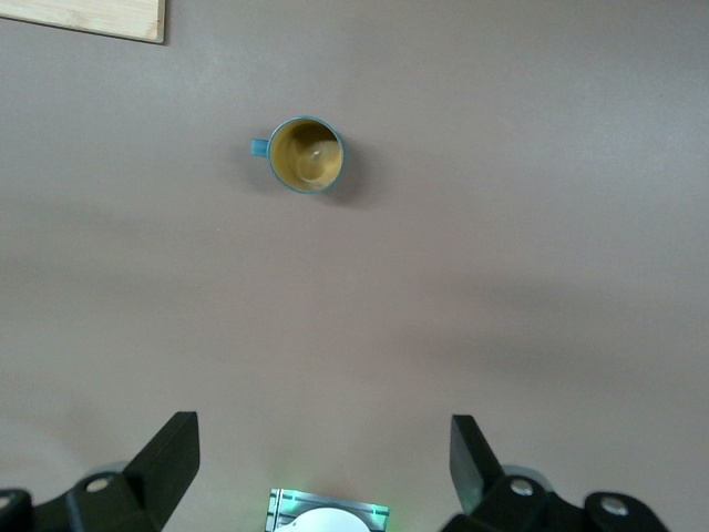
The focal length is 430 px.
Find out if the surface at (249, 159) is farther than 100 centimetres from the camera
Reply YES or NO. NO
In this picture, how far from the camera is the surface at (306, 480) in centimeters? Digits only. 69.1
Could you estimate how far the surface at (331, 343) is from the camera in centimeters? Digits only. 62.6
